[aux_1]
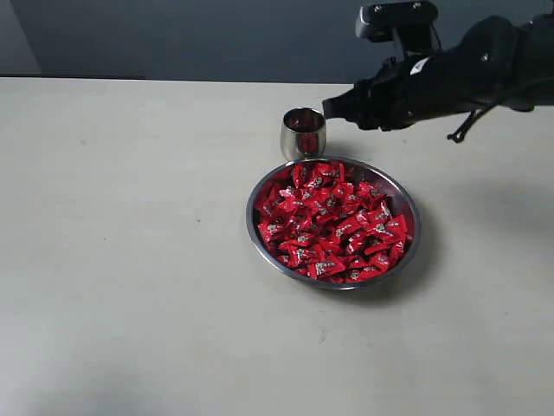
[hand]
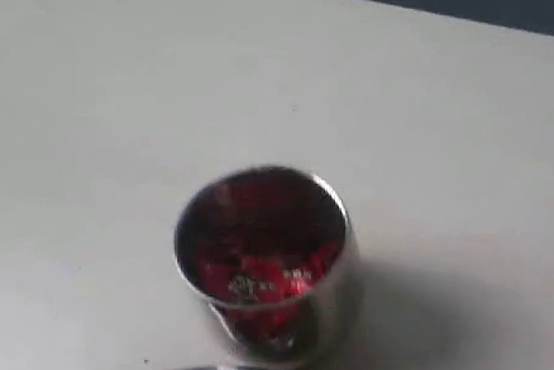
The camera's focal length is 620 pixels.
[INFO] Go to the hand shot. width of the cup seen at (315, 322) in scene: 6.3cm
